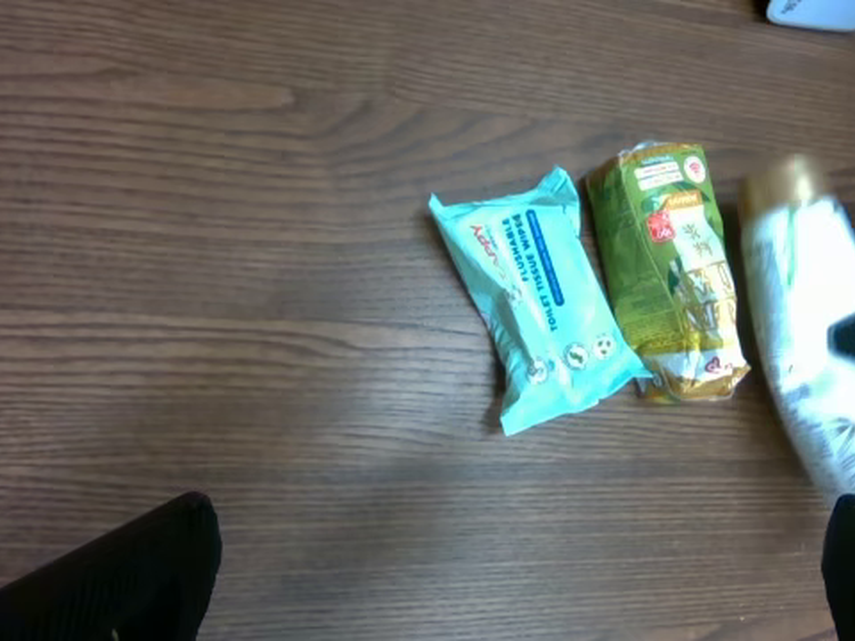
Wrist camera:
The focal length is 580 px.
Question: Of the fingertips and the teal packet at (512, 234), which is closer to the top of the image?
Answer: The teal packet at (512, 234).

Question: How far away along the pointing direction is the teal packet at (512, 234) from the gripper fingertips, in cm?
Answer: About 20.5 centimetres.

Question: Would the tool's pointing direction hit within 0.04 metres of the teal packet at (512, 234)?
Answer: Yes

